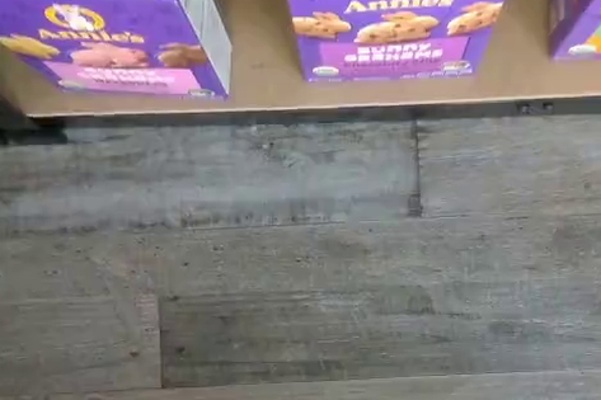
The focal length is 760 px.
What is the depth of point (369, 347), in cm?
68.1
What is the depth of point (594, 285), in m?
0.677
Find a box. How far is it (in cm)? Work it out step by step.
Location: (358, 31)
Endpoints: (295, 32), (491, 32)
Size in pixels = 491 − 295 = 196 px
Physical size ≈ 13.6 cm
Depth = focal length × physical size / size in pixels = 760 × 13.6 / 196 = 52.7 cm
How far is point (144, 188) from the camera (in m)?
0.700
